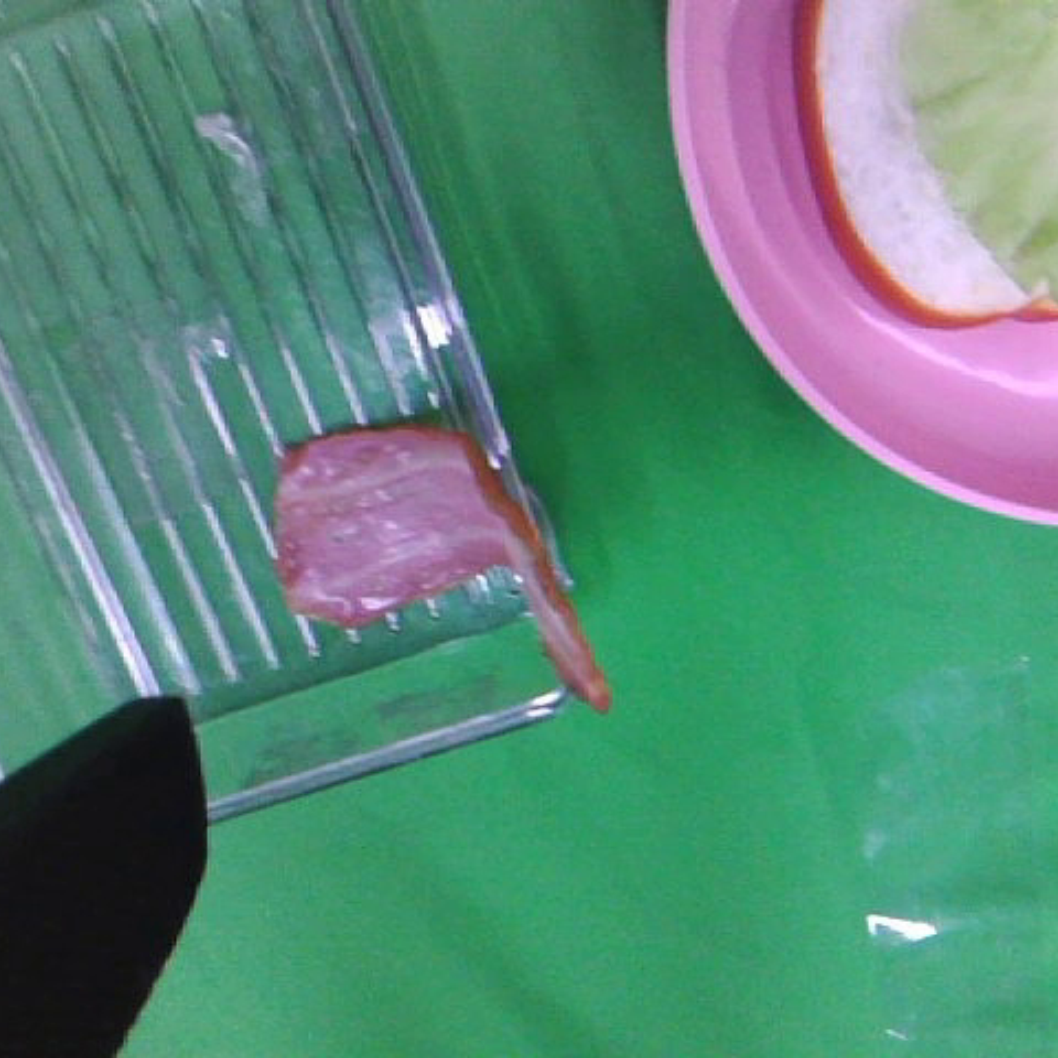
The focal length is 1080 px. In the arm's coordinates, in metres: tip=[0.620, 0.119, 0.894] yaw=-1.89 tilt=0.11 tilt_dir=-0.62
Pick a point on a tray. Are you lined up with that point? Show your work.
Tray: pixel (190, 263)
Spot straight below the gripper: (608, 442)
Gap right in the picture: about -0.100 m
Gap up in the picture: about 0.043 m
Picture right, in the arm's axes = (cos(yaw), sin(yaw)) = (cos(-1.89), sin(-1.89)) = (-0.314, -0.949)
Picture up, in the arm's axes = (-sin(yaw), cos(yaw)) = (0.949, -0.314)
Move = gap right * picture right + gap up * picture up = -0.100 * (-0.314, -0.949) + 0.043 * (0.949, -0.314) = (0.072, 0.081) m
Target = tip + move = (0.620, 0.119) + (0.072, 0.081) = (0.692, 0.200) m
Distance to move = sqrt(0.072^2 + 0.081^2) = 0.108 m
Lined up (within 0.02 m)? 0.108 >= 0.02, so no
